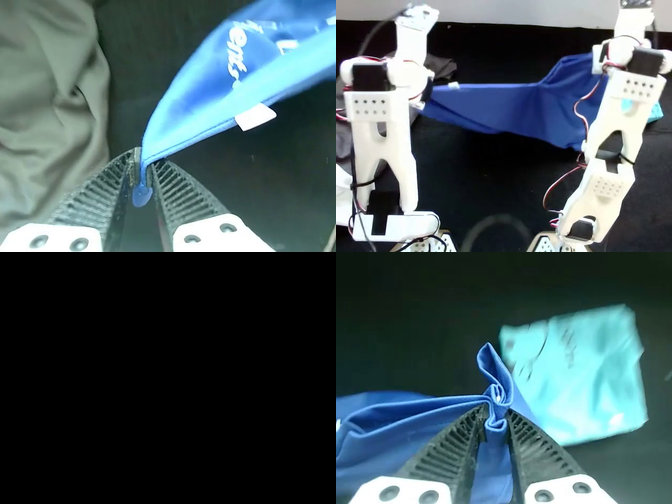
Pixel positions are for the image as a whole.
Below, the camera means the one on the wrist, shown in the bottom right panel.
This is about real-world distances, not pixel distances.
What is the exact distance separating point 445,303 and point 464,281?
42 millimetres

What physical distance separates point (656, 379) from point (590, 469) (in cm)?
15.4

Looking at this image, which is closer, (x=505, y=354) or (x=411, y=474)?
(x=411, y=474)

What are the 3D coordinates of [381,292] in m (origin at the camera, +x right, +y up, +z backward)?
(-0.161, 0.113, -0.322)

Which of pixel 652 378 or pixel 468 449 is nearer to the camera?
pixel 468 449

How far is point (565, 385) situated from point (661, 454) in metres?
0.159

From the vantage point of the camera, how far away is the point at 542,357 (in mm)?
297

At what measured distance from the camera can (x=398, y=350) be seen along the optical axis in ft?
1.013

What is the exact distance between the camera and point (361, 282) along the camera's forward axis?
0.323 metres

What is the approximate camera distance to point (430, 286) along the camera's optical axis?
0.329 metres

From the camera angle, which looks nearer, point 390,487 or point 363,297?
point 390,487

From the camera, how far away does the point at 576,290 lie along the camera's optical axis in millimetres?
343

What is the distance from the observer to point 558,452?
0.096 metres

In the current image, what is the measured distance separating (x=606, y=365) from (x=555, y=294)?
0.123 metres

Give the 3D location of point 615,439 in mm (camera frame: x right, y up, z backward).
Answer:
(144, -79, -307)

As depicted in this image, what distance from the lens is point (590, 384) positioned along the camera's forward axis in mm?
293

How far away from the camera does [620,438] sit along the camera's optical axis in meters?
0.307
